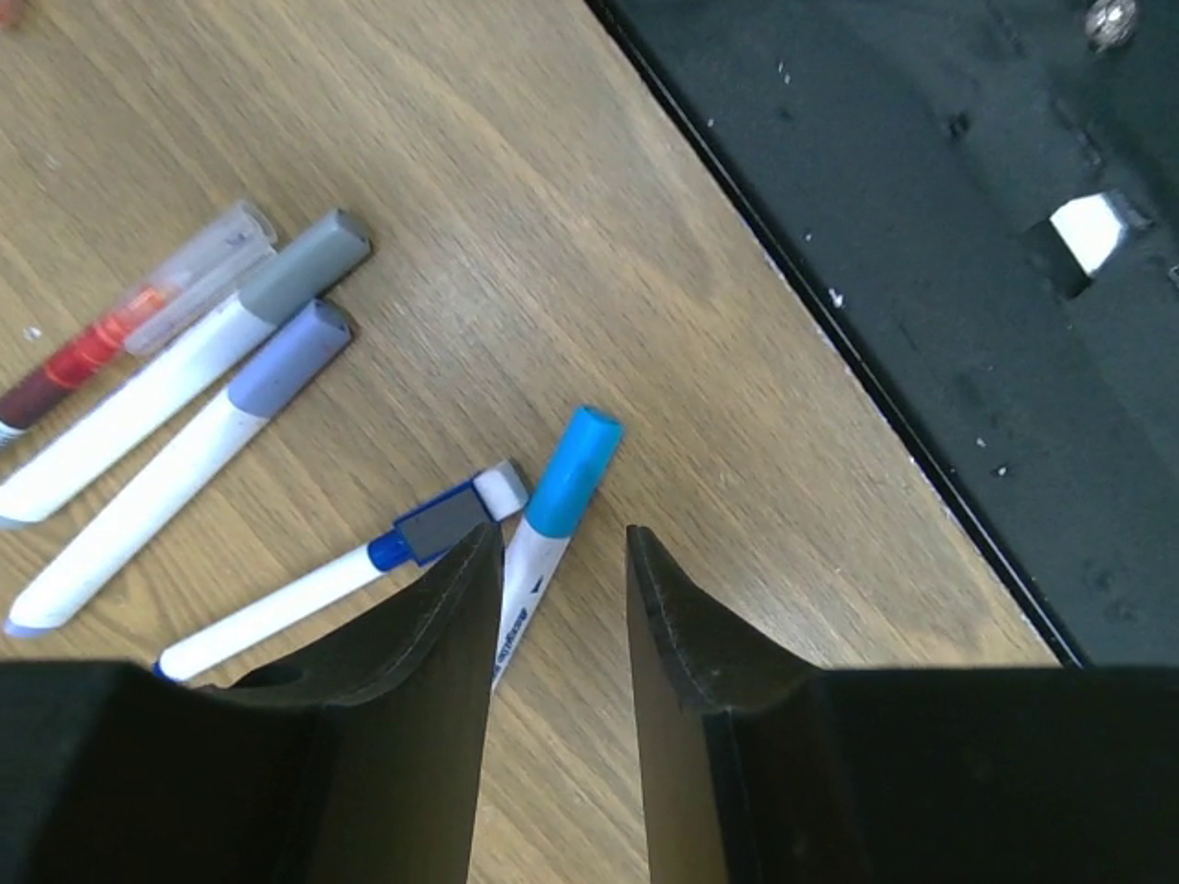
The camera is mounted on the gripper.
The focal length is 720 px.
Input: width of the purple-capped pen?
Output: 1.3 cm.
